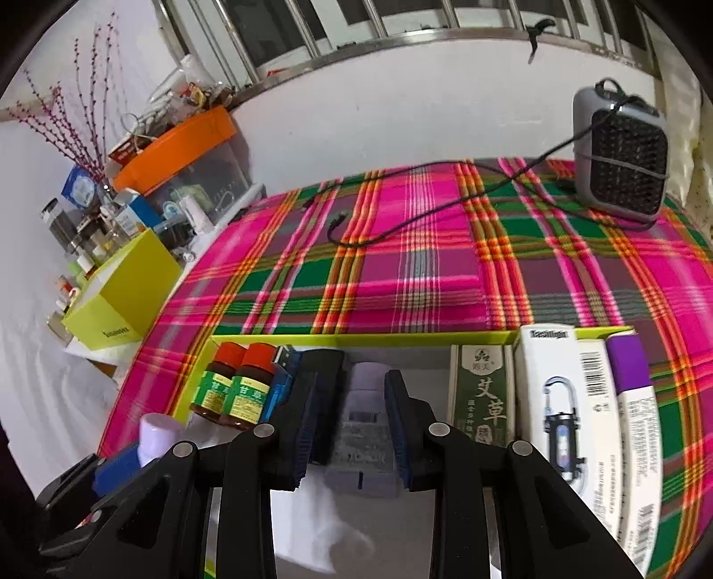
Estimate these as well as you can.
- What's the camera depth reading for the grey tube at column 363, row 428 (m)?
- 0.105 meters.
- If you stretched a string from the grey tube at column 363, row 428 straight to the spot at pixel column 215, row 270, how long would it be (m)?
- 0.320 meters.
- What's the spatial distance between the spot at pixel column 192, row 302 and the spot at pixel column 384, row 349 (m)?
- 0.274 meters.
